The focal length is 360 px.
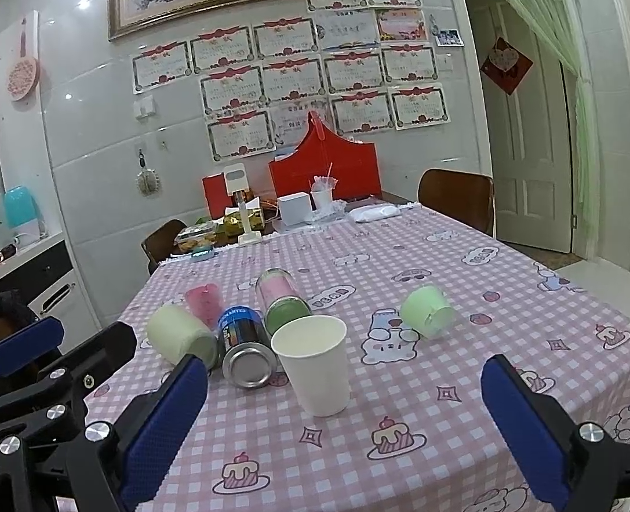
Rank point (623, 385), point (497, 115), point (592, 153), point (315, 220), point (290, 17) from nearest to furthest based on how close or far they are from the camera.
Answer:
point (623, 385) → point (315, 220) → point (290, 17) → point (592, 153) → point (497, 115)

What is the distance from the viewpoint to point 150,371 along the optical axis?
47.4cm

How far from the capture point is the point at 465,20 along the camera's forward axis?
1.407 metres

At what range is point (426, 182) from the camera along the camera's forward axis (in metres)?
1.300

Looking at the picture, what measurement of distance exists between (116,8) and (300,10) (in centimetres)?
88.3

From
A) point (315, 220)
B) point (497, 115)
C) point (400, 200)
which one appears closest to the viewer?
point (315, 220)

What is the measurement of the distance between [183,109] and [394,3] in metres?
1.091

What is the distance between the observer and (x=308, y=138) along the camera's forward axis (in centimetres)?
131.3

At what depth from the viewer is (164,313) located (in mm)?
478

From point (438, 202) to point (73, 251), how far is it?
1672mm

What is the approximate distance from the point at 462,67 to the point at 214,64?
3.849 ft

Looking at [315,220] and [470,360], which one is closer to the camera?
[470,360]

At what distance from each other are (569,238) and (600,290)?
584mm

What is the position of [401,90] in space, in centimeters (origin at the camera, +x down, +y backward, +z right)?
(-76.4, -149.3, 38.7)

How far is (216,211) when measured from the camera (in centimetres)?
138.8

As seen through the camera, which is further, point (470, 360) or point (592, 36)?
point (592, 36)

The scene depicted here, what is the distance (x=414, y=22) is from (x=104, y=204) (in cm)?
168.6

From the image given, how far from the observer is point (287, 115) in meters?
1.465

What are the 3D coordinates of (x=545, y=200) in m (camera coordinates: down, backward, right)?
(-0.396, -2.126, 1.612)

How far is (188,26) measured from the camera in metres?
1.280

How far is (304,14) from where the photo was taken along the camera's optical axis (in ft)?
4.375

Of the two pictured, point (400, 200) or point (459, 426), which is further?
point (400, 200)

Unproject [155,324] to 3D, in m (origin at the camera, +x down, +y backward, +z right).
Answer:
(0.096, -0.470, -0.230)
